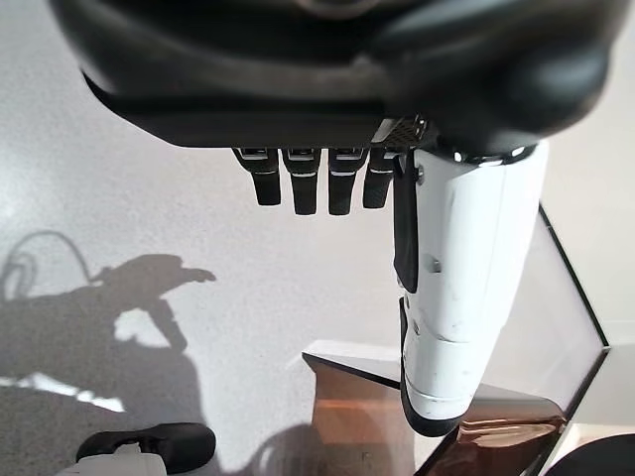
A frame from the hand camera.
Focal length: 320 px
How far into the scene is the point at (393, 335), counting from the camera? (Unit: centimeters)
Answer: 85.9 cm
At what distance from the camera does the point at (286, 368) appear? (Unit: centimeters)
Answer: 65.2 cm
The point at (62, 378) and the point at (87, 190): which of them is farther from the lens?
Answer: the point at (87, 190)
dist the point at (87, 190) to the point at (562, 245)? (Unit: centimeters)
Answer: 191.9 cm
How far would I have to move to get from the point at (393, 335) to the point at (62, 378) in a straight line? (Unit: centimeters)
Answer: 68.8 cm
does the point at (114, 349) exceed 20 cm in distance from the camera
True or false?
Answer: true
